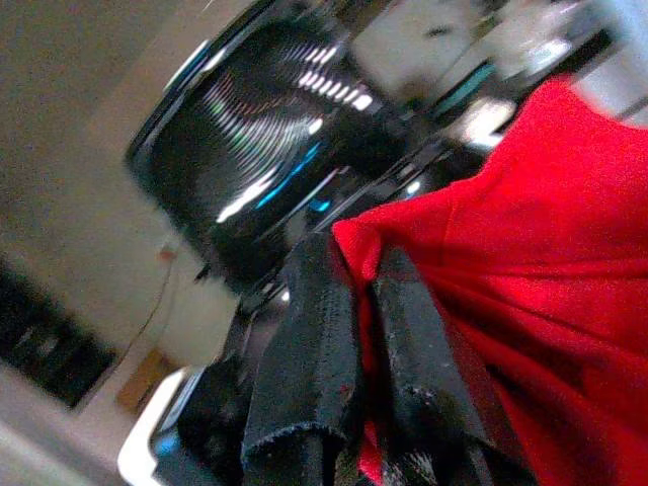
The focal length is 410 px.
1. the depth at the spot at pixel (253, 131)?
[A] 49.9cm
[B] 73.1cm
B
2. As seen in the photo, which lies farther from the camera: the spot at pixel (525, 267) or the spot at pixel (305, 122)?
[A] the spot at pixel (305, 122)
[B] the spot at pixel (525, 267)
A
3. Distance from camera: which is greater, the spot at pixel (203, 58) or the spot at pixel (558, 436)?
[A] the spot at pixel (203, 58)
[B] the spot at pixel (558, 436)
A
4. What is the direct line distance between the spot at pixel (558, 436) and the spot at pixel (203, 58)?
[A] 72.7cm
[B] 35.9cm
A
5. Under 150cm from the camera, the spot at pixel (342, 76)?
[A] Yes
[B] No
A
6. What is the distance between the camera and the spot at pixel (606, 383)?
[A] 30.9cm
[B] 15.7cm
[C] 7.9cm
[D] 60.9cm
C
